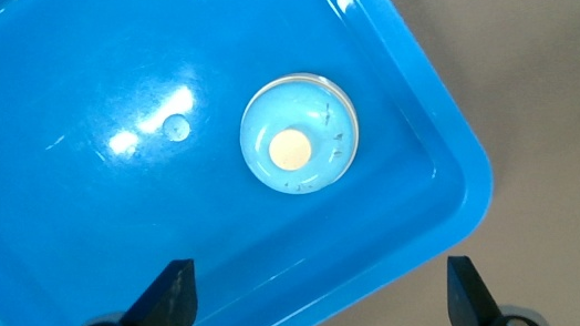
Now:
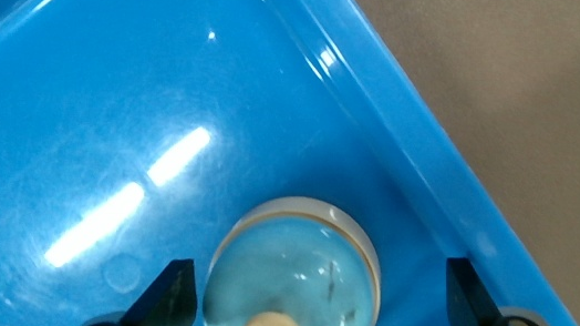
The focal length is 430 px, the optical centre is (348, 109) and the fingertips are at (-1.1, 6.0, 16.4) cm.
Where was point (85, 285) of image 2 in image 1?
[149, 136]
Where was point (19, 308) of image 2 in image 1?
[101, 153]
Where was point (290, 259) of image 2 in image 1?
[300, 101]
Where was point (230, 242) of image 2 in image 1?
[261, 93]
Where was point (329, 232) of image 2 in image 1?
[325, 89]
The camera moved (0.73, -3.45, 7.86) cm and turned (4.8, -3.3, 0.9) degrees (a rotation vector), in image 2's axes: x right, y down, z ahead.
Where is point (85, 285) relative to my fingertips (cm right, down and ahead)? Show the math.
In image 1: (149, 136)
Lens distortion: small
With the camera's turn undone = (149, 136) rotated by (-4.8, 3.3, -0.9) degrees = (177, 174)
Parallax in y = 174 − 285 = -111 px
Pixels from centre = 174 − 109 = 65 px
Depth = (focal length × move down − pixels from centre × move ahead) ÷ parallax = (430 × (-3.45) − 65 × 7.86) ÷ (-111) = (-1483.5 − 510.9) ÷ (-111) = -1994.4 ÷ (-111) = 18.0 cm
Right of the camera ≈ -11.2 cm
Down from the camera ≈ 7.4 cm
From the fingertips = (right, down, depth) − fingertips = (-11.2, 7.4, 18.0) − (-1.1, 6.0, 16.4) = (-10.1, 1.4, 1.6) cm
Between the fingers? no
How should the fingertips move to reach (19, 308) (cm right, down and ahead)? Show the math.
In image 1: (101, 153)
Lens distortion: small
With the camera's turn undone = (101, 153) rotated by (-4.8, 3.3, -0.9) degrees = (131, 192)
Parallax in y = 192 − 308 = -116 px
Pixels from centre = 192 − 109 = 83 px
Depth = (focal length × move down − pixels from centre × move ahead) ÷ parallax = (430 × (-3.45) − 83 × 7.86) ÷ (-116) = (-1483.5 − 652.38) ÷ (-116) = -2135.88 ÷ (-116) = 18.4 cm
Right of the camera ≈ -14.3 cm
Down from the camera ≈ 8.6 cm
From the fingertips = (right, down, depth) − fingertips = (-14.3, 8.6, 18.4) − (-1.1, 6.0, 16.4) = (-13.2, 2.6, 2.0) cm
Between the fingers? no
